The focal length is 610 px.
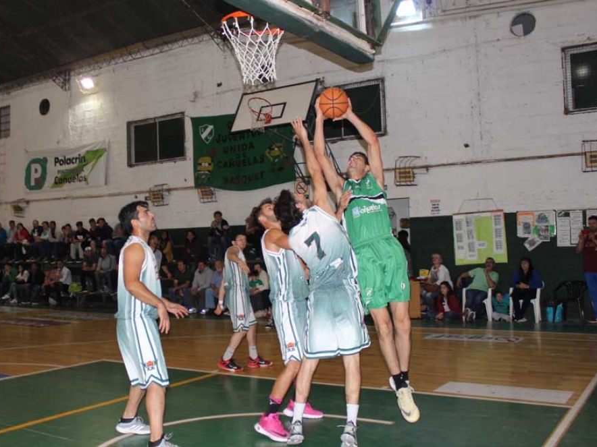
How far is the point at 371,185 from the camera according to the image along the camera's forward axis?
5.43 metres

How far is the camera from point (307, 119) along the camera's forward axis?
1441 cm

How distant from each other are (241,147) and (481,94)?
258 inches

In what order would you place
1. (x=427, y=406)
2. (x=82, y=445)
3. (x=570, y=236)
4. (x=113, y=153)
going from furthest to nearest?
(x=113, y=153) → (x=570, y=236) → (x=427, y=406) → (x=82, y=445)

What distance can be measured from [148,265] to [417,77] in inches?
448

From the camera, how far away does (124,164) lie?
19519mm

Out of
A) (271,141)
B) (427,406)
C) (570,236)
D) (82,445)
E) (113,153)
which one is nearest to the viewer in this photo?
(82,445)

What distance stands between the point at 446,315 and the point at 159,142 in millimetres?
10521

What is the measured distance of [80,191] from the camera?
67.4ft

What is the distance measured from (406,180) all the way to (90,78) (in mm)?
11617

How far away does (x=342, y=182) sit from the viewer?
17.5 feet

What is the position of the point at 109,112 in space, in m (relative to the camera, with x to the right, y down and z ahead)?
(-6.23, -3.66, 20.02)

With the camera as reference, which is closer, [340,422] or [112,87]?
[340,422]

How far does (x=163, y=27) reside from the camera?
17.8 m

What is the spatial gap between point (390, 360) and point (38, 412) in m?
3.47

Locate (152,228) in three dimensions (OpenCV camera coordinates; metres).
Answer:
(-1.13, 0.04, 4.71)

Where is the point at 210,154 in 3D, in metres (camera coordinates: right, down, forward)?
(-2.54, -1.98, 17.52)

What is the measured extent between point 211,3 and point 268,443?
13852 mm

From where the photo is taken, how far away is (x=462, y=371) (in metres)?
7.34

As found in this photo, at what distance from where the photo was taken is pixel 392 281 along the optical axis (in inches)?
212

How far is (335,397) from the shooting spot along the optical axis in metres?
6.19

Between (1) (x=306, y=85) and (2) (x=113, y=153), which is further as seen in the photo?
(2) (x=113, y=153)

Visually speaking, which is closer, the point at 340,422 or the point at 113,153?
the point at 340,422
